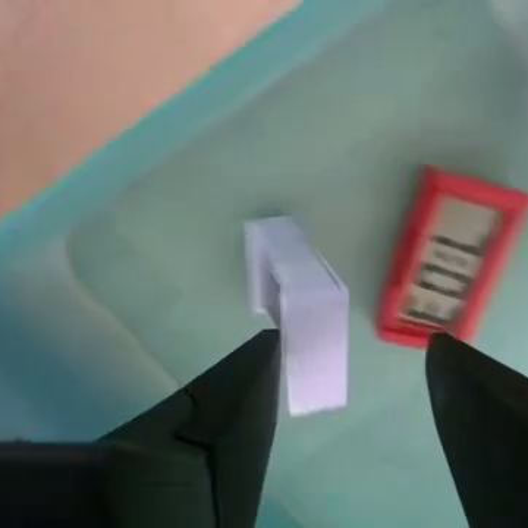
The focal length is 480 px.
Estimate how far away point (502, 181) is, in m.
0.169
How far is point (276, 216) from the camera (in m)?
0.167
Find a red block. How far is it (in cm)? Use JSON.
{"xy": [451, 275], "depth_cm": 16.6}
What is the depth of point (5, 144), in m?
0.153
